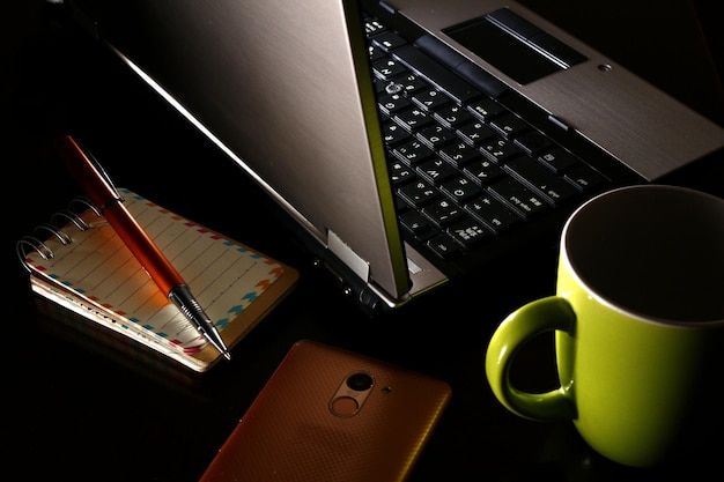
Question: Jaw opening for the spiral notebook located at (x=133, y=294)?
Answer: about 6.9 centimeters

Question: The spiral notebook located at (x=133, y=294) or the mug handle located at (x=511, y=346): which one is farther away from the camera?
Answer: the spiral notebook

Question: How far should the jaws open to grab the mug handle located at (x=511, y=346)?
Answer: about 3.7 centimeters

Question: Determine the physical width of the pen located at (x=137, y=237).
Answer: about 1.1 centimeters

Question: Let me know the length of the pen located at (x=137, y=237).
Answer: about 13.9 centimeters

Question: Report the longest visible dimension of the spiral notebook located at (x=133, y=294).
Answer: about 13.1 centimeters

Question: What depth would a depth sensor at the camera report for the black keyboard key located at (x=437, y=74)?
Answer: about 81.3 centimeters

